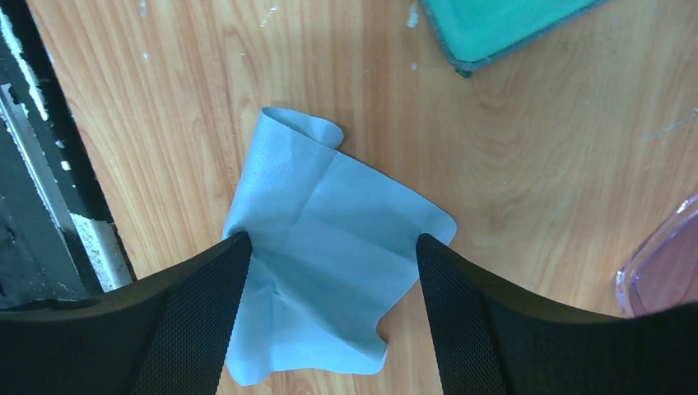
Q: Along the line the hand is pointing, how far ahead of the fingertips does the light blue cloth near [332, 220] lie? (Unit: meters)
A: about 0.005 m
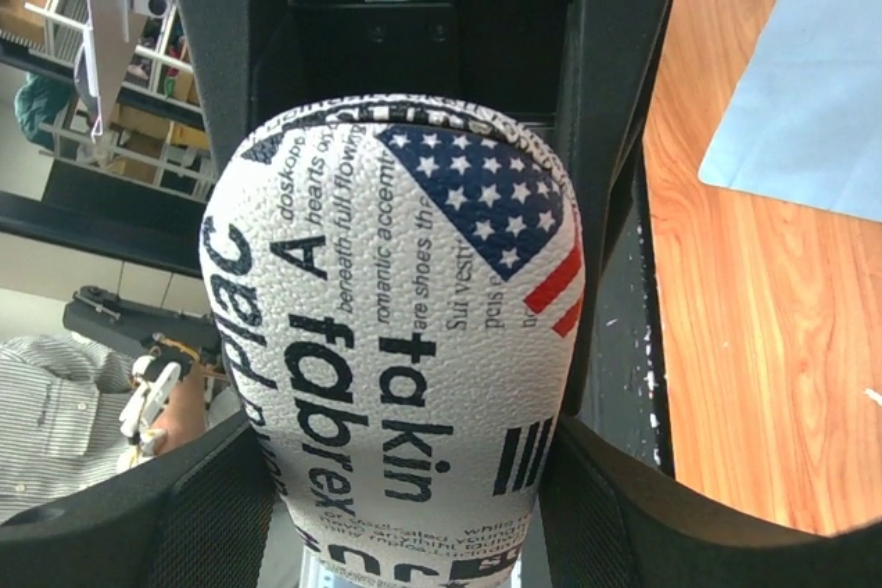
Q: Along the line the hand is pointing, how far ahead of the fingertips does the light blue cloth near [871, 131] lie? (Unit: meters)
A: about 0.154 m
